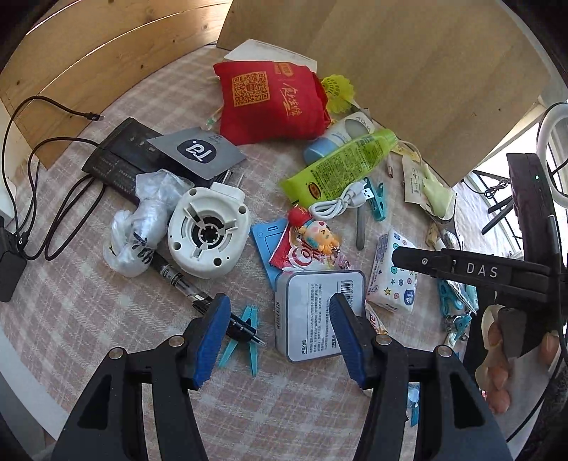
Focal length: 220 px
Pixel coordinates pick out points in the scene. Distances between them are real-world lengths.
The estimated distance from the spot at pixel (x=202, y=217) to the spot at pixel (x=104, y=148) is 0.146 meters.
The estimated distance from the spot at pixel (x=348, y=407) to the spot at pixel (x=258, y=419) is 0.086 meters.
The estimated distance from the spot at pixel (x=121, y=129) to the spot at pixel (x=455, y=143) is 0.502 meters.
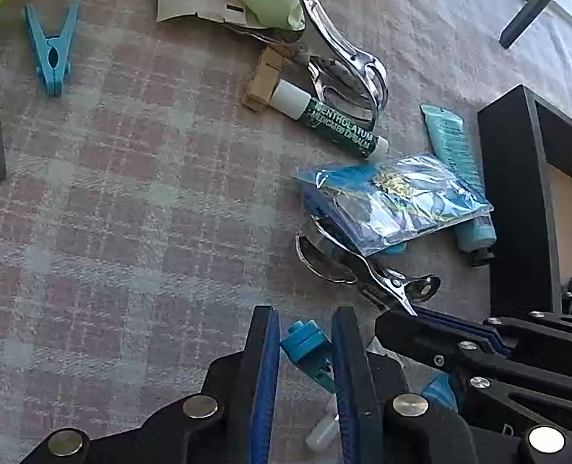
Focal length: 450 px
The estimated distance from the spot at pixel (x=77, y=151) to the spot at pixel (x=445, y=54) is 0.273 meters.
The estimated distance from the spot at pixel (x=167, y=34) to the spot at pixel (x=550, y=224) is 0.245 meters.
The estimated distance from the spot at pixel (x=35, y=190) to the spot at pixel (x=488, y=155) is 0.282 meters.
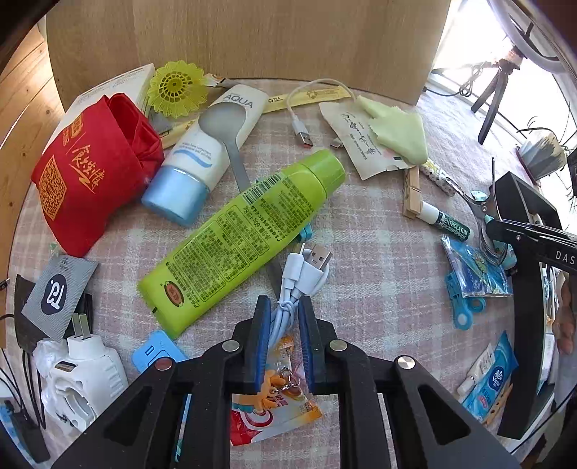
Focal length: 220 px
The estimated distance from the spot at pixel (x=221, y=276) to the spot at pixel (x=455, y=230) is 0.192 meters.
The estimated distance from the spot at pixel (x=189, y=254) to the spot at pixel (x=354, y=299) is 0.106 meters.
The estimated distance from the spot at pixel (x=187, y=271) to the spot at pixel (x=371, y=127) is 0.189 meters.
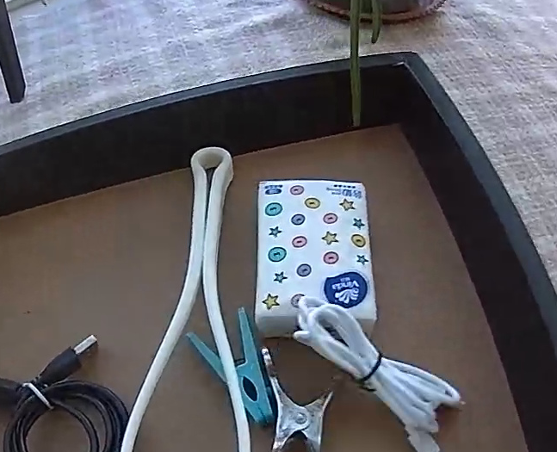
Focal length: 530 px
The estimated distance from the spot at pixel (x=303, y=96) to the spot at pixel (x=431, y=149) is 0.075 meters.
The estimated distance from the spot at pixel (x=535, y=142) to the spot at pixel (x=144, y=365) is 0.278 meters.
The estimated distance from the spot at pixel (x=140, y=120) to the spot at pixel (x=117, y=168) is 0.035 meters.
